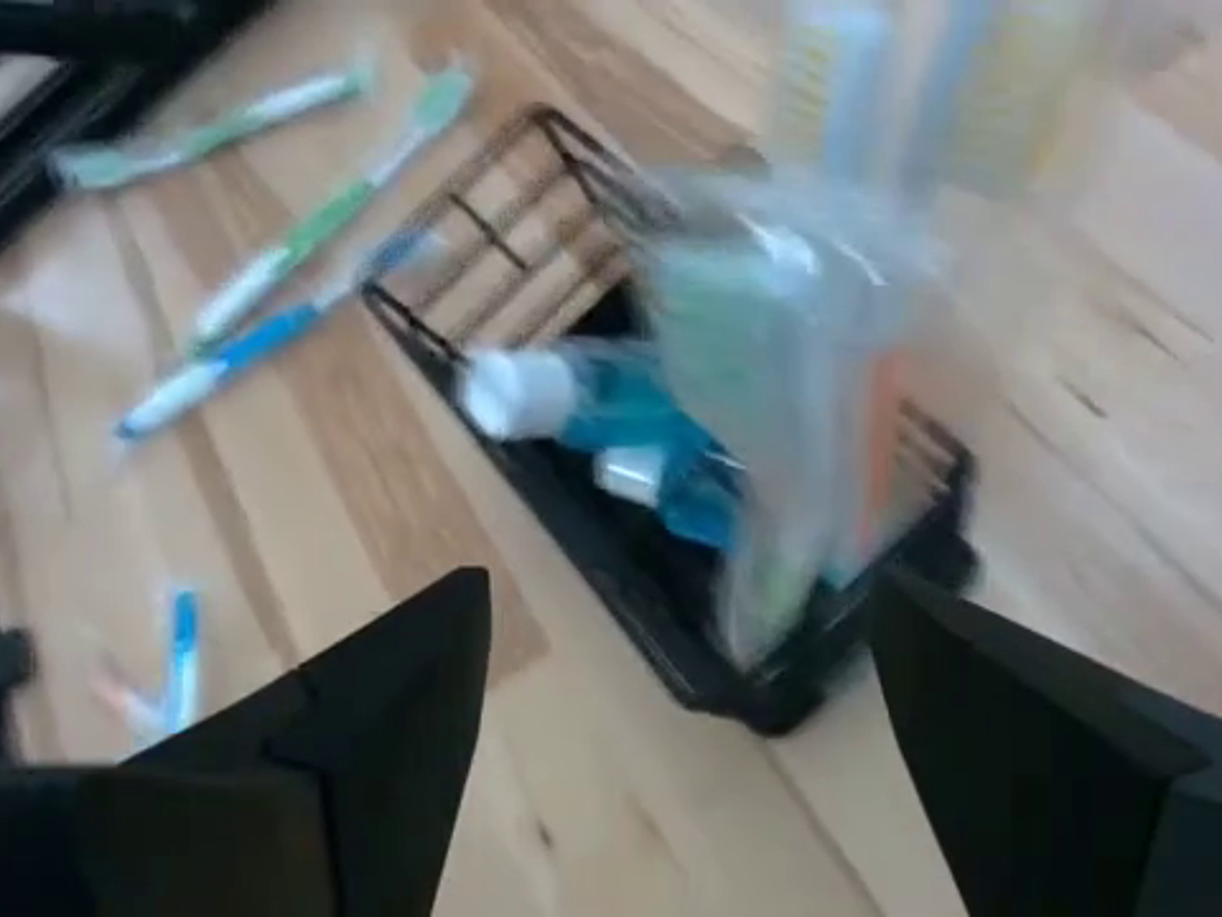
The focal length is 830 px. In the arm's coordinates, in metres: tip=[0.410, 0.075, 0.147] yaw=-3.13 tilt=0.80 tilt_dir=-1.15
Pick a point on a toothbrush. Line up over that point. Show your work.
Toothbrush: pixel (446, 90)
Going straight down, the gripper lands at: (839, 699)
Gap right in the image ≈ -0.151 m
Gap up in the image ≈ 0.277 m
Image right, in the arm's axes = (cos(yaw), sin(yaw)) = (cos(-3.13), sin(-3.13)) = (-1.000, -0.012)
Image up, in the arm's axes = (-sin(yaw), cos(yaw)) = (0.012, -1.000)
Move = gap right × image right + gap up × image up = -0.151 × (-1.000, -0.012) + 0.277 × (0.012, -1.000) = (0.154, -0.275) m
New position = tip + move = (0.410, 0.075) + (0.154, -0.275) = (0.564, -0.200) m
Distance to move = √(0.154² + (-0.275)²) = 0.315 m
Lined up to begin with (within 0.02 m)? 0.315 ≥ 0.02, so no
